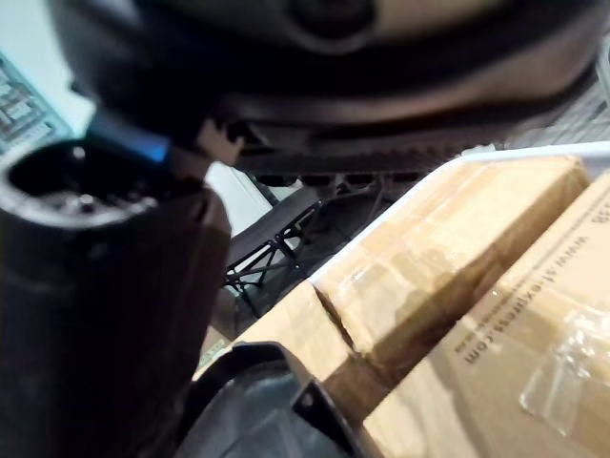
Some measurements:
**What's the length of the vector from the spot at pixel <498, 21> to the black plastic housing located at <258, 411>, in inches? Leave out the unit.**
8.1

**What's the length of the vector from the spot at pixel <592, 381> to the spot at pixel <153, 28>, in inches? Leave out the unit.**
8.4

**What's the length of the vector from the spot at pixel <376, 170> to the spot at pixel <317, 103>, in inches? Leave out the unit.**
1.2

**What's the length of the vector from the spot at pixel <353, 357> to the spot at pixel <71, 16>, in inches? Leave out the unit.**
8.9

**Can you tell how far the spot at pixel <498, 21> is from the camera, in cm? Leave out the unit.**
4.2

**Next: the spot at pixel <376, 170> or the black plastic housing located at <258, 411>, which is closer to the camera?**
spot at pixel <376, 170>

